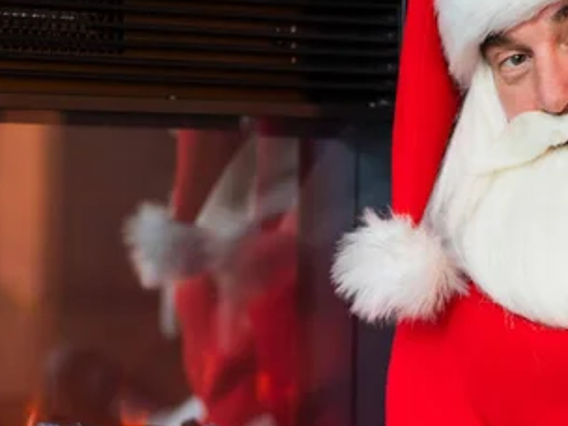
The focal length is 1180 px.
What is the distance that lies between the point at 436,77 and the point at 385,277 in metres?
0.25

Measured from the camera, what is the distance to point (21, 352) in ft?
5.06

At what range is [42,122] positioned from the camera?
1.50m

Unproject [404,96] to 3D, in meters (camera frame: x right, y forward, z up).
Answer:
(0.13, 1.32, 0.13)

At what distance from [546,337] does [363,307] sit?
19cm

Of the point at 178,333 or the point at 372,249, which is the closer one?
the point at 372,249

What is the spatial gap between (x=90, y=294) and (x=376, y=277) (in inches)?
19.9

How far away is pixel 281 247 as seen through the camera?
5.45 ft

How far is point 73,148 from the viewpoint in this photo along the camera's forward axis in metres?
1.54

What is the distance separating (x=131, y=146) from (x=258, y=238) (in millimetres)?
226

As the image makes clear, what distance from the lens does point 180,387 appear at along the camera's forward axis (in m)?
1.64

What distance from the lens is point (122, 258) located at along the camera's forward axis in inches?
62.8

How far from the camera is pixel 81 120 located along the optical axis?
4.97 feet

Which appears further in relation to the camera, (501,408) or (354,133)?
(354,133)

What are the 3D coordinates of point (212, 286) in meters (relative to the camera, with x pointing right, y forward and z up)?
(-0.10, 1.65, -0.10)

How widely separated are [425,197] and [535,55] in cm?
19

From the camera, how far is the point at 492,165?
1.22 metres

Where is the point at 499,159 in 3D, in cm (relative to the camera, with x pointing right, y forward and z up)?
(22, 122, 5)

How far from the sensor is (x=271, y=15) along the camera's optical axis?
60.5 inches

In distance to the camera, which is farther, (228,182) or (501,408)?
(228,182)

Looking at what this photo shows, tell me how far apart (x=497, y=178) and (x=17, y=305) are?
2.20 feet
